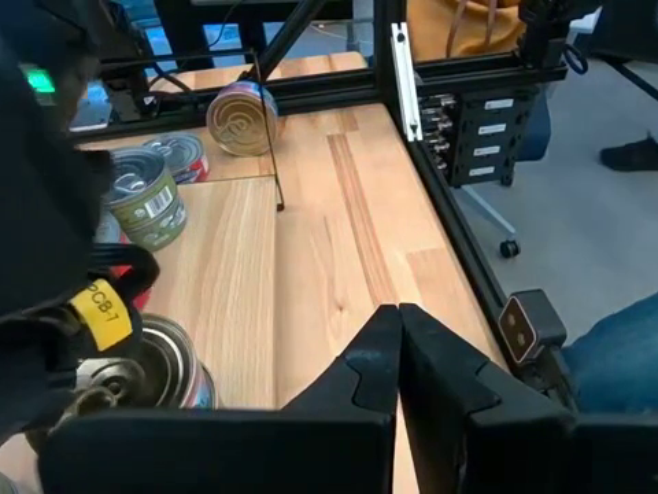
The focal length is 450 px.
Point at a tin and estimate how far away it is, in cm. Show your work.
Location: (239, 128)
Opposite edges: (242, 81), (242, 155)
Size in the image = 155 − 81 = 74 px
Actual size ≈ 9.1 cm
Depth = focal length × actual size ÷ size in the image = 450 × 9.1 ÷ 74 = 55.3 cm
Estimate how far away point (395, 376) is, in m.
0.069
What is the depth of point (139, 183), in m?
0.375
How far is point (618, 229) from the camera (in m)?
1.546
